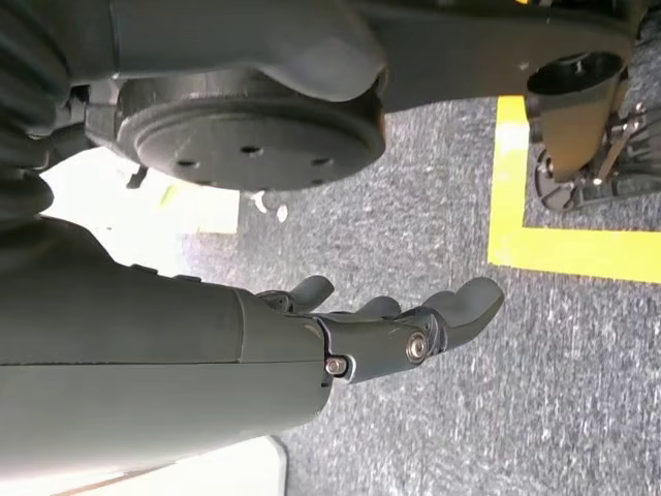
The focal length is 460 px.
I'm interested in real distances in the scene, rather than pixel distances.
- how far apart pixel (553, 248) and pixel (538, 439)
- ~28.4 centimetres.
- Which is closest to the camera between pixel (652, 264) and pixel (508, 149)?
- Pixel (652, 264).
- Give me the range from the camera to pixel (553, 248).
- ~65.8 centimetres.
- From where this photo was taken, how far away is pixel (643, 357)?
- ~56.1 centimetres.
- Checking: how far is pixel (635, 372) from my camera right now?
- ~56.7 centimetres.
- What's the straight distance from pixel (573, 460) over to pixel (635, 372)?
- ~15.6 centimetres.
